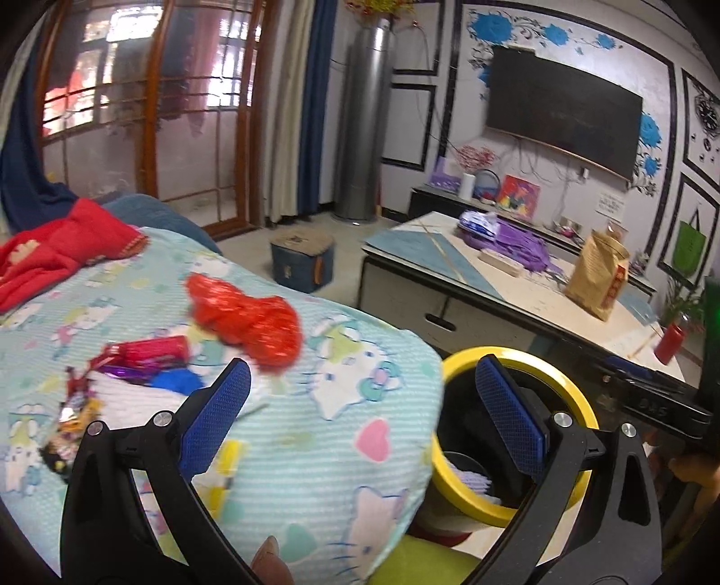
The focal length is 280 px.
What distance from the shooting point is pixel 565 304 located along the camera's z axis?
69.8cm

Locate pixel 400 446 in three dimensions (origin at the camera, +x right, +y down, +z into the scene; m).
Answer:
(0.031, 0.120, 0.183)

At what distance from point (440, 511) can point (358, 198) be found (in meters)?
2.310

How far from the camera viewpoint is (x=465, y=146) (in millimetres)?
1770

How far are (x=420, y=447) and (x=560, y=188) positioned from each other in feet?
7.150

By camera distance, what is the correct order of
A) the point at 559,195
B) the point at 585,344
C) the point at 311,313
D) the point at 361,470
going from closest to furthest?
the point at 361,470
the point at 311,313
the point at 585,344
the point at 559,195

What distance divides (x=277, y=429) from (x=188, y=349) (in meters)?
0.118

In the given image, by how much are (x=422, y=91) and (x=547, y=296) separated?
2055 mm

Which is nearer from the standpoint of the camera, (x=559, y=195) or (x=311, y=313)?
(x=311, y=313)

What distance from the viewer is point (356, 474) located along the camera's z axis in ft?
0.518

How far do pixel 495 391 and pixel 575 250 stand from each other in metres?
1.897

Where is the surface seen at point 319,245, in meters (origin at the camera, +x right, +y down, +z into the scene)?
(-0.191, -0.198, 1.323)

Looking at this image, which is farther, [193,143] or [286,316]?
[193,143]

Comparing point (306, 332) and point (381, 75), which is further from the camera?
point (381, 75)

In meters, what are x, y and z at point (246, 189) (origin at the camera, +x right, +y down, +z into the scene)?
(-0.884, -0.768, 1.961)

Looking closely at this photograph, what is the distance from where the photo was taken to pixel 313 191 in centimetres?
212.2

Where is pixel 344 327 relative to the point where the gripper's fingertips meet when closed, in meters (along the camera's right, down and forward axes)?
(-0.015, 0.008, 0.163)

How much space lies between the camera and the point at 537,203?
1.717m

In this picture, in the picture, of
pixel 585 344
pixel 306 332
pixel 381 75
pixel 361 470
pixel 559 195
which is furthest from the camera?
pixel 381 75

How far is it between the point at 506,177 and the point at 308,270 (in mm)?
1643

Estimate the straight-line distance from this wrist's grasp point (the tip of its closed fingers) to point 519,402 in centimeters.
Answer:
7.7

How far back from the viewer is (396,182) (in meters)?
2.388

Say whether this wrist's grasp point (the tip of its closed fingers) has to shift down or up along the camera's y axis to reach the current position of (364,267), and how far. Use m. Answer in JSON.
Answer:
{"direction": "up", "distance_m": 0.099}

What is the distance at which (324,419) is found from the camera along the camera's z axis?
0.195 m

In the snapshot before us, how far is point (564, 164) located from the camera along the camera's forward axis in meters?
1.482

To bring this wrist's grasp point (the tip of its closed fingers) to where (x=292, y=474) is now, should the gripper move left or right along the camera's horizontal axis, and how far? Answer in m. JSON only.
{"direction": "left", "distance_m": 0.044}

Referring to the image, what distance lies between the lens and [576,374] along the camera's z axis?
0.587 metres
